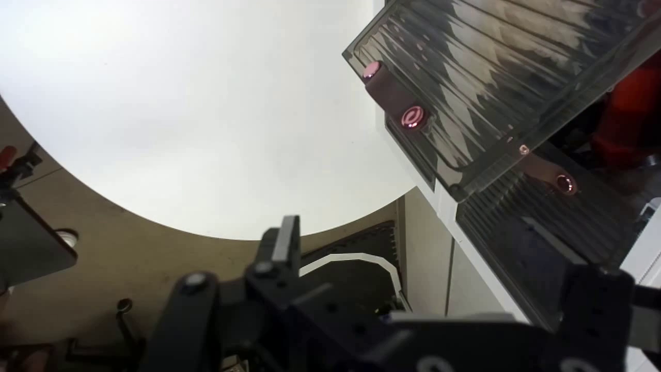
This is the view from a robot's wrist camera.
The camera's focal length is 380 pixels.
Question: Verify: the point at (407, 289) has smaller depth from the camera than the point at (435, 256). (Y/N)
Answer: N

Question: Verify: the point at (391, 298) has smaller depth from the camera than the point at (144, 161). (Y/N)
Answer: N

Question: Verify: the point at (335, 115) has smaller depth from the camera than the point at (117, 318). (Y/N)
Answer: Y

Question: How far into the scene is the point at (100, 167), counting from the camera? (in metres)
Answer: It's 0.71 metres away.

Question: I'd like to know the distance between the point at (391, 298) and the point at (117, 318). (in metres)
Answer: Looks like 1.61 metres.

